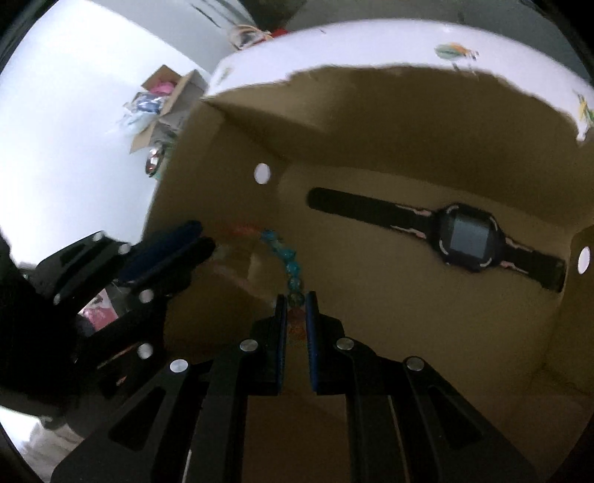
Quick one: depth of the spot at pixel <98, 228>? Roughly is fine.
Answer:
roughly 1.06 meters
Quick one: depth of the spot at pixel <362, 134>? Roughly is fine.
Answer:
roughly 0.12 meters
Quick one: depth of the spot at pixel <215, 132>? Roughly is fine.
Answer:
roughly 0.15 meters
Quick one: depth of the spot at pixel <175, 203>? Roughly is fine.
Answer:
roughly 0.14 meters
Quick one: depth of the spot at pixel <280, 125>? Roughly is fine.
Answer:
roughly 0.15 meters
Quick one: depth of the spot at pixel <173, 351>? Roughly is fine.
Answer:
roughly 0.16 meters
